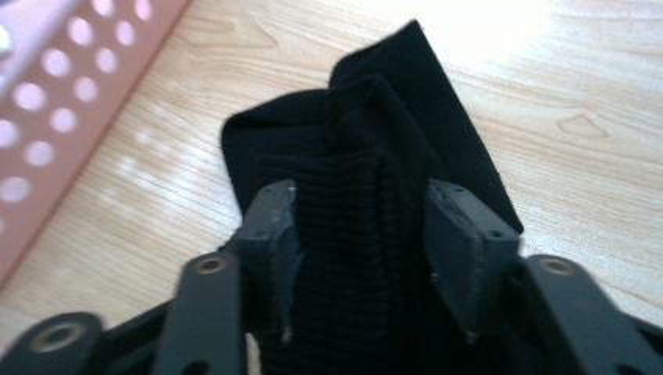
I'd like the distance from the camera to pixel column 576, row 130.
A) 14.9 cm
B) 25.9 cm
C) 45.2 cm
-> A
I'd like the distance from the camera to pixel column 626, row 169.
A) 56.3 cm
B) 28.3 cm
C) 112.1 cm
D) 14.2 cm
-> D
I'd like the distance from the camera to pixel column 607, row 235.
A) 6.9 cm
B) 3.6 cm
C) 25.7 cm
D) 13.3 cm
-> D
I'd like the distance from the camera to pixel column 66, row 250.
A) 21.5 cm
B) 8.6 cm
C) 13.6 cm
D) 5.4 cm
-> C
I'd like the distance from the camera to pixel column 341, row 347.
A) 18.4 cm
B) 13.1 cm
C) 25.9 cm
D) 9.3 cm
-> D
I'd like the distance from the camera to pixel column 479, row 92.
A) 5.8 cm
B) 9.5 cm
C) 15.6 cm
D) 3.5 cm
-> C
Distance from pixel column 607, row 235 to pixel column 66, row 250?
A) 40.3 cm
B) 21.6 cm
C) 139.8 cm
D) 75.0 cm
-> B
